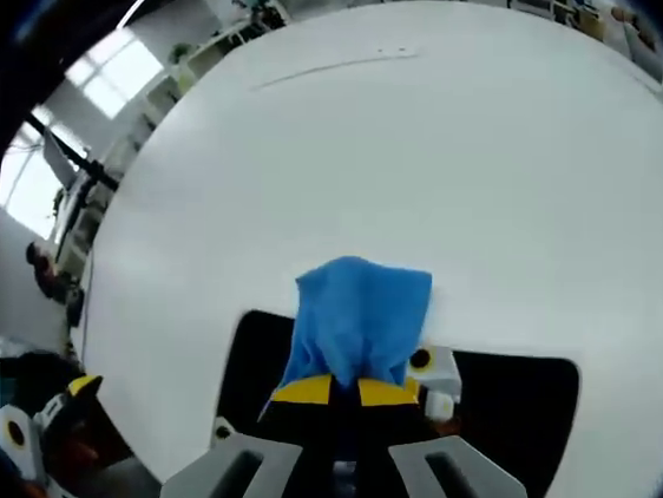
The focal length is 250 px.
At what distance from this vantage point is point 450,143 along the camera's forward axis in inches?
7.10

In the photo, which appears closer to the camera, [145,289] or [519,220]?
[519,220]

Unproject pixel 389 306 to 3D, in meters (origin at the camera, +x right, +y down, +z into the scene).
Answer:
(0.028, 0.027, 0.115)

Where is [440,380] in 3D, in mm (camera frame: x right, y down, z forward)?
(56, 66, 105)

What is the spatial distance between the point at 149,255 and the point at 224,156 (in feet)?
0.541

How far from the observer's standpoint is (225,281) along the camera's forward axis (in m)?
0.196

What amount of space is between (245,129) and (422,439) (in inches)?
14.28

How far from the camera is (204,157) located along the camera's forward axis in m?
0.312

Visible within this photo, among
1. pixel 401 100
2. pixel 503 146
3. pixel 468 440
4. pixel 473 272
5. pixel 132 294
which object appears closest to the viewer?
pixel 468 440

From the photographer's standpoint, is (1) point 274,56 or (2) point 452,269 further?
(1) point 274,56

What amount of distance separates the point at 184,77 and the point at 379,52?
148.02 inches

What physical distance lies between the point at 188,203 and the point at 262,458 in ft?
0.981

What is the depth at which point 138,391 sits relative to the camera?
0.184 metres

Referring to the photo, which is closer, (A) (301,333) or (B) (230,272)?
(A) (301,333)

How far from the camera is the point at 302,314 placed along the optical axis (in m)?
0.120

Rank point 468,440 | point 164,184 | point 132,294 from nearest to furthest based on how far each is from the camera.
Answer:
1. point 468,440
2. point 132,294
3. point 164,184

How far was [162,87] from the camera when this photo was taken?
9.499ft

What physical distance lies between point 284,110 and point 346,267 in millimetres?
263

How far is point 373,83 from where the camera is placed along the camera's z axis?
0.255m

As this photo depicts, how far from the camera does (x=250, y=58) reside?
0.536 m

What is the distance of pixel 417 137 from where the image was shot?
0.194m

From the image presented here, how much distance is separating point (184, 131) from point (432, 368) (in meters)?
0.570

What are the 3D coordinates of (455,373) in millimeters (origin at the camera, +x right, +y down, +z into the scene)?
(64, 63, 104)
